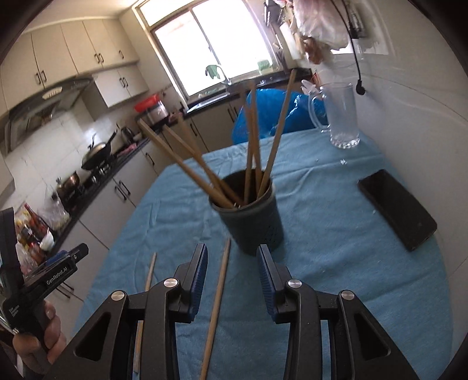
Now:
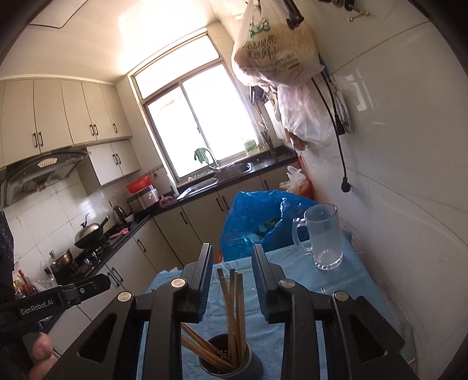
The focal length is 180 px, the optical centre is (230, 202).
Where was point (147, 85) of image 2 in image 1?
[153, 14]
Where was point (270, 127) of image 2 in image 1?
[284, 48]
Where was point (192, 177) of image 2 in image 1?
[202, 94]
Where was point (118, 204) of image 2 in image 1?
[126, 125]
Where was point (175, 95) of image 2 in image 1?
[185, 20]
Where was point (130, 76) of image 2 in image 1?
[135, 8]
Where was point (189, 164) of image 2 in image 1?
[200, 79]
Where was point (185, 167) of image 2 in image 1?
[195, 84]
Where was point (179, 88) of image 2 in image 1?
[189, 12]
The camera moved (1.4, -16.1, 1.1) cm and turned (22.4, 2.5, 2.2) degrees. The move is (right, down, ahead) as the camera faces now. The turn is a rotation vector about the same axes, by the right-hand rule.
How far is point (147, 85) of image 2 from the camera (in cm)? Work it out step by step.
Same point in image 1: (153, 14)
Lens distortion: too large to triangulate
Depth: about 177.1 cm
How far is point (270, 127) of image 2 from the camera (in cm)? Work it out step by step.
Same point in image 1: (284, 48)
Lens distortion: too large to triangulate
Depth: about 164.1 cm
